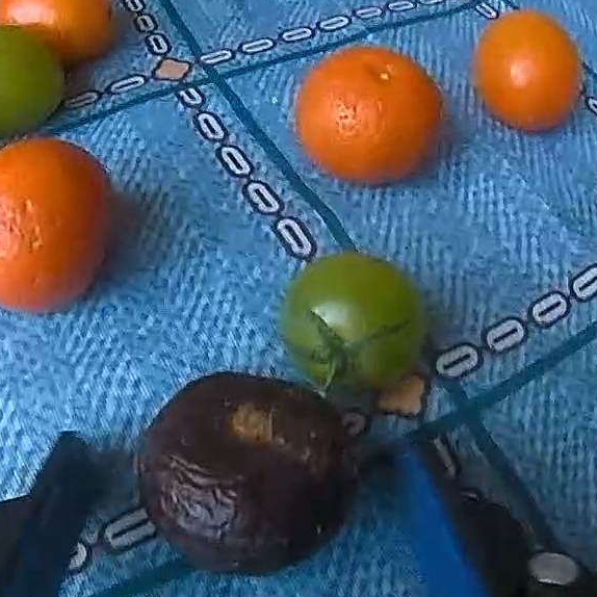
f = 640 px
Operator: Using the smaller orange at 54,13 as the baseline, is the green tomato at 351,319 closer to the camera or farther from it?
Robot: closer
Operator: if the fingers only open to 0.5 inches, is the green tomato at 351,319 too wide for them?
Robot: yes
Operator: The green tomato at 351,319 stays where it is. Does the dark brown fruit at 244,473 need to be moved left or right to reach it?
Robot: right
